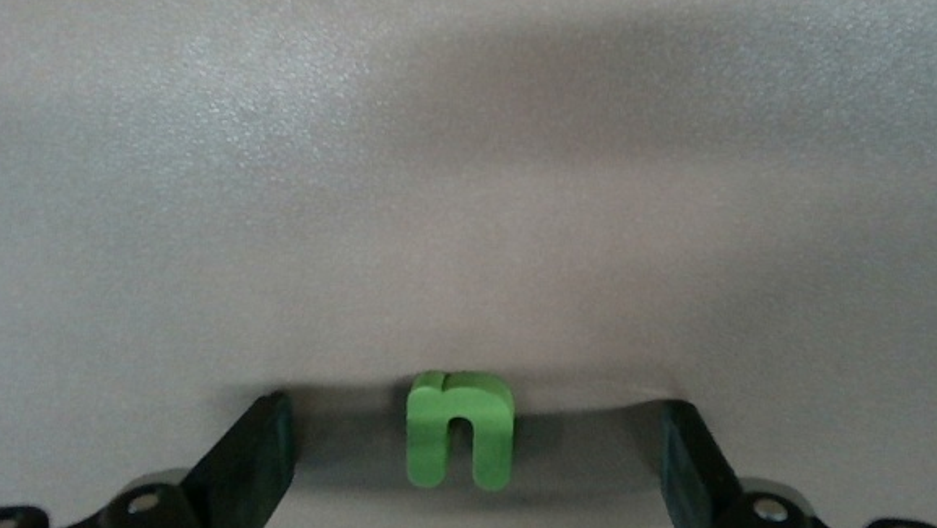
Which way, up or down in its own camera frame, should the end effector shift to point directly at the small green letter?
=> up
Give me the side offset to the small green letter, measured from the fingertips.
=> 0.6 centimeters left
